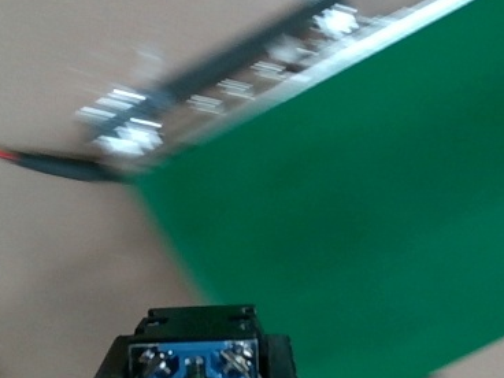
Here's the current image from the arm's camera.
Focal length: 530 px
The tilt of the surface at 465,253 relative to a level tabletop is 3 deg.
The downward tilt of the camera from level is 72 deg.
